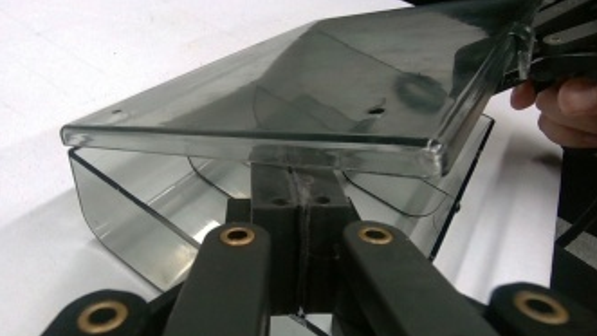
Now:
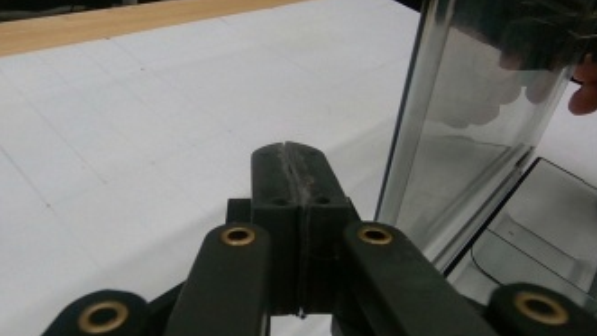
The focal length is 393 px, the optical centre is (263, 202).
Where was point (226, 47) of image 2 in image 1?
out of view
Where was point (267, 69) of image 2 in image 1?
out of view
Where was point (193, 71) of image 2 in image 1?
out of view
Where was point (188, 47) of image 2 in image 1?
out of view
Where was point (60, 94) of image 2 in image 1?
out of view
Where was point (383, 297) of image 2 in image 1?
on the gripper
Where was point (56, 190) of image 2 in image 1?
out of view
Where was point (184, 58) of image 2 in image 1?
out of view
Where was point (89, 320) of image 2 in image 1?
on the gripper
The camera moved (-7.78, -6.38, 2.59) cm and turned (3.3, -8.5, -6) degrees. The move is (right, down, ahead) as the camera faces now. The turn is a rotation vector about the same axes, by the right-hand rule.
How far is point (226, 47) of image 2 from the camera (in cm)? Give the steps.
Same point in image 1: out of view, so can't triangulate
Depth: about 35.0 cm
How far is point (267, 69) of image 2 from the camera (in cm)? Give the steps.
Same point in image 1: out of view, so can't triangulate
Depth: about 33.7 cm
